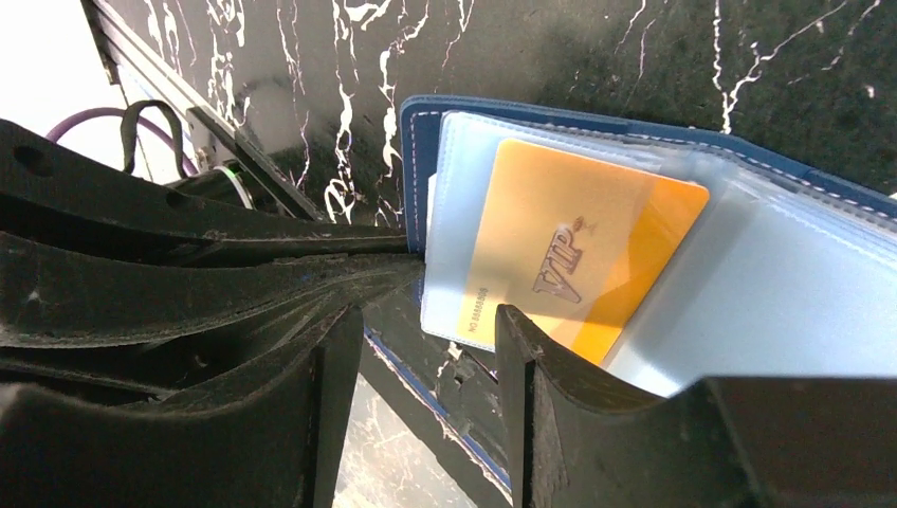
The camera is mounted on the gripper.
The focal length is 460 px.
Would it be wrong to say the part of the card holder @ x=770, y=302 is in the left half of the picture?
A: no
B: yes
Answer:
B
If the robot turns its camera a little to the left, does the card holder @ x=770, y=302 move toward the middle of the view?
A: yes
B: no
Answer:
B
Which of left or right would make the claim 'the gold VIP credit card @ x=587, y=221 isn't on the gripper's ___' a lie, judging by the camera view?
A: right
B: left
Answer:
A
